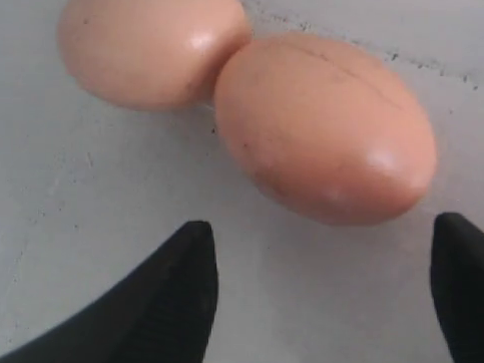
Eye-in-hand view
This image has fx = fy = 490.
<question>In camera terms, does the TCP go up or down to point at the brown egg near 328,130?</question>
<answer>up</answer>
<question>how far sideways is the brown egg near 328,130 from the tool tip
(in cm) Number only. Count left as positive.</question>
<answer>-0.1</answer>
